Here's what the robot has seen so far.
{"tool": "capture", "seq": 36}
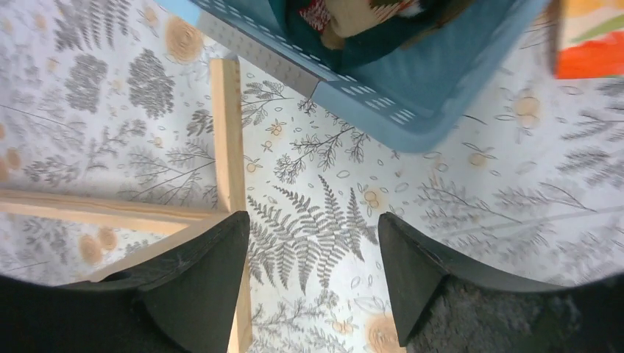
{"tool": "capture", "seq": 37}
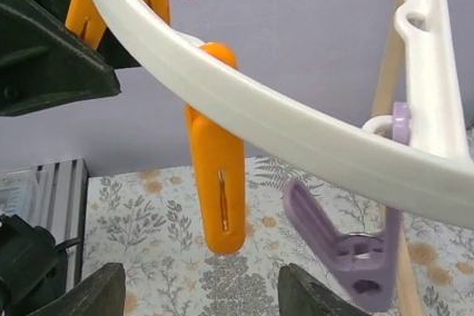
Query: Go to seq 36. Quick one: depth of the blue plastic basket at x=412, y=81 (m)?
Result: 0.214
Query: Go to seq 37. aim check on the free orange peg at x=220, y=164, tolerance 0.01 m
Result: No
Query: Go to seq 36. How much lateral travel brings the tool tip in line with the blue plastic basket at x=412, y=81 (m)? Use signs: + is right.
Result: +0.066
